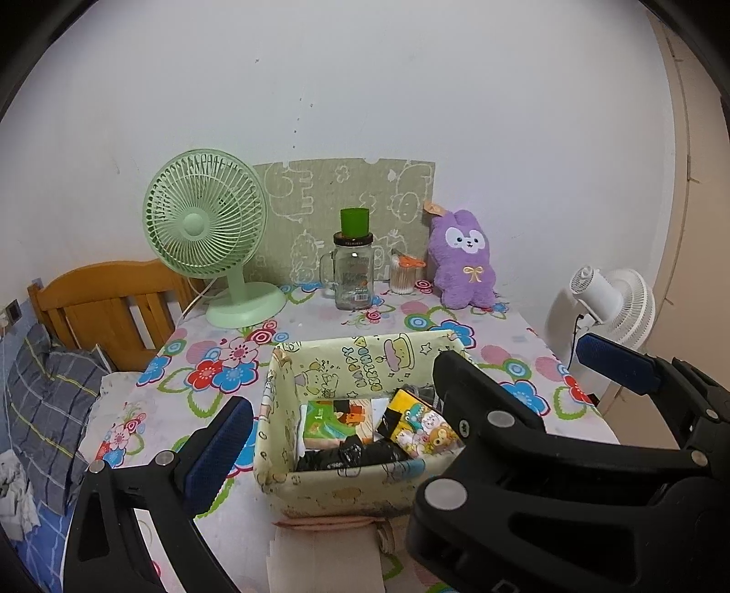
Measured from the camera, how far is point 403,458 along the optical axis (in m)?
0.241

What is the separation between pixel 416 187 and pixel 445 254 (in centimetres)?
16.5

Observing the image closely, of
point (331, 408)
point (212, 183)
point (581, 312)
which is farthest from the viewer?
point (581, 312)

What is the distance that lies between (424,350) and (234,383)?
0.264 metres

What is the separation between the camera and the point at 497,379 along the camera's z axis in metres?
0.367

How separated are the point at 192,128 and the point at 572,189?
0.968m

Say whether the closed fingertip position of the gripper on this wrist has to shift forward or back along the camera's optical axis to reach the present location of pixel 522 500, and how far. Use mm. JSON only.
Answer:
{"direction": "back", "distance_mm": 89}

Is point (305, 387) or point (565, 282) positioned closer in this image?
point (305, 387)

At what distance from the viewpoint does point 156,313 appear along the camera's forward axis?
1.992 ft

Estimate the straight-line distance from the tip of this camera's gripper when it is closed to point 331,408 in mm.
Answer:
171

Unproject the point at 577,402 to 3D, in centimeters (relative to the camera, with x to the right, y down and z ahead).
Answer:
(30.6, 12.1, 31.3)

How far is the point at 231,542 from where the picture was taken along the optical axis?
0.569 ft

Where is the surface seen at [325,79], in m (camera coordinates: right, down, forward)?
(-0.087, -0.491, 0.415)

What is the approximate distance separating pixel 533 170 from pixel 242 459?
810 millimetres

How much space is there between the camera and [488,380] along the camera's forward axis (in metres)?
0.082

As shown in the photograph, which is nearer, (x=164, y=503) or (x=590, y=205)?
(x=164, y=503)

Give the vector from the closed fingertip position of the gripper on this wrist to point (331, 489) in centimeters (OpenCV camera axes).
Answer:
(-2.3, 7.6, 2.7)

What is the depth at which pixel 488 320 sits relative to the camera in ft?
1.657

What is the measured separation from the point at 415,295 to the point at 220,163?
0.450 metres

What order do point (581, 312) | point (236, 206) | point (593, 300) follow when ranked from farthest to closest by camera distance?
point (581, 312) → point (593, 300) → point (236, 206)

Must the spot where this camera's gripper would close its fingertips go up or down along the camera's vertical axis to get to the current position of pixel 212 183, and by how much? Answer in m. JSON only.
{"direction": "up", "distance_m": 0.224}

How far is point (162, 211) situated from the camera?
12.50 inches

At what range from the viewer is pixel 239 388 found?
0.351 metres

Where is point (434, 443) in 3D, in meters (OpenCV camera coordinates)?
(0.061, 0.114, 0.235)

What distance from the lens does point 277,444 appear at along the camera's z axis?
0.199 meters

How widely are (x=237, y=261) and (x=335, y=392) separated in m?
0.271
